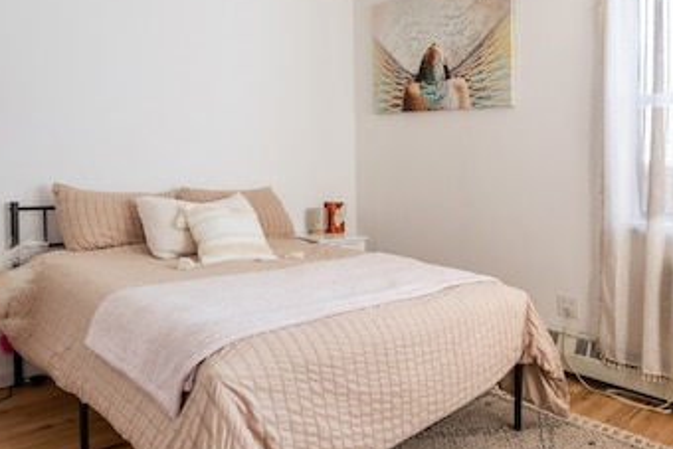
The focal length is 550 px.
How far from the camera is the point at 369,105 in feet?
13.6

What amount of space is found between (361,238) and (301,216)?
0.52 m

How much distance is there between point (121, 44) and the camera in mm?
3243

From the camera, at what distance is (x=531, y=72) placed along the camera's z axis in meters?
3.05

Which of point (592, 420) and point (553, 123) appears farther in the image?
point (553, 123)

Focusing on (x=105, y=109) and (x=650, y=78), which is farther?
(x=105, y=109)

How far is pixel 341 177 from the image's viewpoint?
4.24 m

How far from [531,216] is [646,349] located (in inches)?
38.2

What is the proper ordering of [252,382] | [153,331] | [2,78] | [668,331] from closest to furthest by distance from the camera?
[252,382], [153,331], [668,331], [2,78]

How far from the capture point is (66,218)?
2.85 m

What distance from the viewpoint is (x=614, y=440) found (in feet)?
7.01

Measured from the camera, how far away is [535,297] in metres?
3.09

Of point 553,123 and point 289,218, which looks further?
point 289,218

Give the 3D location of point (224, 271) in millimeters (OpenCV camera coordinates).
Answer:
(-453, 203, 2409)

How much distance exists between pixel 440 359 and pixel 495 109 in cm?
197

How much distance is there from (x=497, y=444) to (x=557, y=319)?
3.58 ft

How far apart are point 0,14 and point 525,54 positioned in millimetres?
2690

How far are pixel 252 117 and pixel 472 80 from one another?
4.80ft

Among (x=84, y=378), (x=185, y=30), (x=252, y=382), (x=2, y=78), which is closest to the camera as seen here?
(x=252, y=382)

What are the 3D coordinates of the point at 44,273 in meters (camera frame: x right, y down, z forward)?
(-1.22, 0.21, 2.54)

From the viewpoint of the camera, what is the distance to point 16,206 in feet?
9.64

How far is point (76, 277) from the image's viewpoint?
233 cm

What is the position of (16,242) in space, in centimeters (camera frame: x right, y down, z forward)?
(-154, 9, 295)
